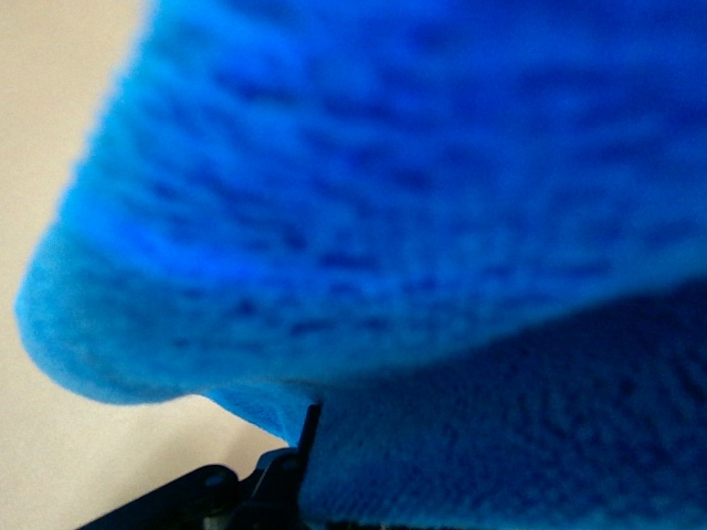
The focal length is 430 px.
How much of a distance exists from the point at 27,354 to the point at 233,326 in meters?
0.270

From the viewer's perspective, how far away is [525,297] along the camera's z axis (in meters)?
0.083

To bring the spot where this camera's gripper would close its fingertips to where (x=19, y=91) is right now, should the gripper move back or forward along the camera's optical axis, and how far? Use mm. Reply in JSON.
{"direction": "forward", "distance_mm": 188}

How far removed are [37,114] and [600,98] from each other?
425 millimetres

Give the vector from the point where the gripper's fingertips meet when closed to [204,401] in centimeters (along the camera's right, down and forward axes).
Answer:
(-10.4, 3.7, 15.8)

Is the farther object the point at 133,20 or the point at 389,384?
the point at 133,20

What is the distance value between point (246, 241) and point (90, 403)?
0.885ft

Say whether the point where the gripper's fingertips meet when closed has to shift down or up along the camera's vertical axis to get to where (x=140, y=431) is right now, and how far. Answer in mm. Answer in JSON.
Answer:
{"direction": "down", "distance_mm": 51}

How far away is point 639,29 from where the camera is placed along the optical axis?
0.068m

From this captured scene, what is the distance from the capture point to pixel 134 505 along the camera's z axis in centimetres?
10.1

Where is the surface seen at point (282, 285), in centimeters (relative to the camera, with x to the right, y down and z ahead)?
(-1.7, 0.4, 9.8)

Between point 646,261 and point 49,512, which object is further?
point 49,512

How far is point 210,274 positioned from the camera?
0.331ft

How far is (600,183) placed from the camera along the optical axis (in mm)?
76

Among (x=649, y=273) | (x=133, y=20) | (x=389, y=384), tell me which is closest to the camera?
(x=649, y=273)

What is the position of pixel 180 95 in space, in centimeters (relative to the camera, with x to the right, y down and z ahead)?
(-3.7, -3.6, 8.8)

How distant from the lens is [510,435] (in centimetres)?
7.3

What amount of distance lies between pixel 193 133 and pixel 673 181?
0.300 feet

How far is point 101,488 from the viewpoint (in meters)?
0.277

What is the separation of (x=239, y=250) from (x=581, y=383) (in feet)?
0.242

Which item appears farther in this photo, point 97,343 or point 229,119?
point 97,343

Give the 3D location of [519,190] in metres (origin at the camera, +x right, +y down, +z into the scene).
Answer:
(0.030, -0.015, 0.079)

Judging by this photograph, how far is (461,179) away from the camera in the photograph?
81 millimetres

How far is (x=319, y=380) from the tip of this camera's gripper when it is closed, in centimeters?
6.4

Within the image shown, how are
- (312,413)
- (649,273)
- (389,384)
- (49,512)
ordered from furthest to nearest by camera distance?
(49,512), (312,413), (389,384), (649,273)

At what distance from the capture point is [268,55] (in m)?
0.081

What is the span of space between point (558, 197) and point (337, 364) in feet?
0.199
